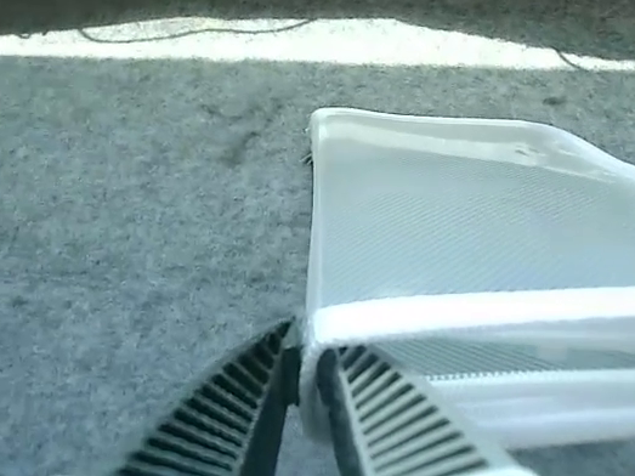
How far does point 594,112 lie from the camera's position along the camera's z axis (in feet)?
1.047

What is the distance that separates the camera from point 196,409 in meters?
0.095

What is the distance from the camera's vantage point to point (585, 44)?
354mm

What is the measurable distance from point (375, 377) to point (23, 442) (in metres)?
0.207

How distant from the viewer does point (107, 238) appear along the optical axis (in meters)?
0.299

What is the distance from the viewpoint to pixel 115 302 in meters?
0.277

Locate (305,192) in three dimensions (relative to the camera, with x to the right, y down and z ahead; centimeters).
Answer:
(-0.7, -2.5, 30.5)

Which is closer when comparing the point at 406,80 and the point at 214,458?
the point at 214,458

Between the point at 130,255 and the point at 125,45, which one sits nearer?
the point at 130,255

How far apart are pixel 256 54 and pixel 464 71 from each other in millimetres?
137

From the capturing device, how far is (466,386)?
11.4cm

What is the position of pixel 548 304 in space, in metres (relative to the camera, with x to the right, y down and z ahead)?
(0.050, 0.014, 0.118)

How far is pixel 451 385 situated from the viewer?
0.374 feet

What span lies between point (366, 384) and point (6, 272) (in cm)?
25.7

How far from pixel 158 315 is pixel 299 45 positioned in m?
0.206

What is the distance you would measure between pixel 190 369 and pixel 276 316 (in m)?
0.046

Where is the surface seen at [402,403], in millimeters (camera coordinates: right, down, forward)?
(15, 29, 95)

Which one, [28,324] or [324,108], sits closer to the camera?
[28,324]

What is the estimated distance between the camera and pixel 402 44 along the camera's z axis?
1.200 ft

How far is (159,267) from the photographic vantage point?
0.286 m

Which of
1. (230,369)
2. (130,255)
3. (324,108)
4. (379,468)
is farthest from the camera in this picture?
(324,108)

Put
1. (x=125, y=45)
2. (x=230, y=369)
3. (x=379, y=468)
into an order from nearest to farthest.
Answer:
(x=379, y=468) → (x=230, y=369) → (x=125, y=45)

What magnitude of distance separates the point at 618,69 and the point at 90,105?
332mm
